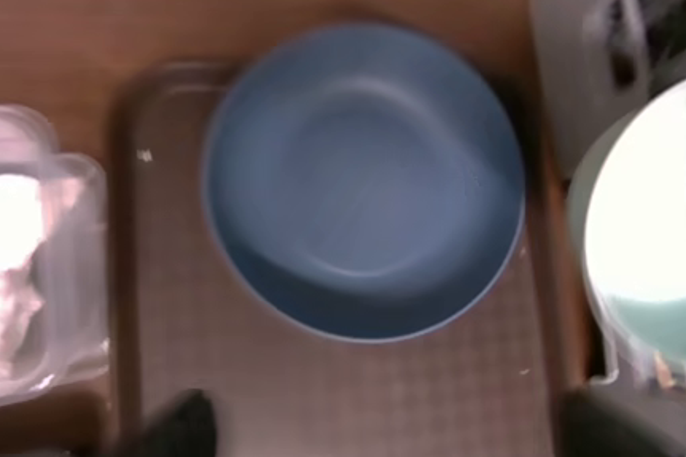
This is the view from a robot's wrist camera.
To fit around the dark blue plate at 363,169, the fingers should spread 19.8 cm.
